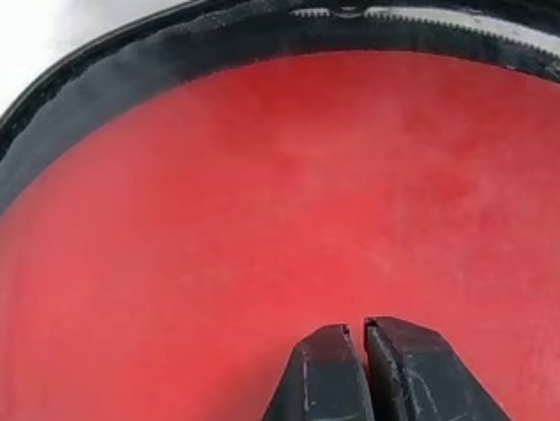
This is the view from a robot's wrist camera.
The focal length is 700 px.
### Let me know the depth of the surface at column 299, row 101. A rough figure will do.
6 inches

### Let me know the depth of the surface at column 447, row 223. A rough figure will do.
5 inches

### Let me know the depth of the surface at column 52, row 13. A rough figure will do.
9 inches

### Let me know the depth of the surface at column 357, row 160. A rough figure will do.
6 inches

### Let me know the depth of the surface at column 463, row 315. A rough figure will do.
5 inches

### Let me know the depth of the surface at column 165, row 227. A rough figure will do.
5 inches

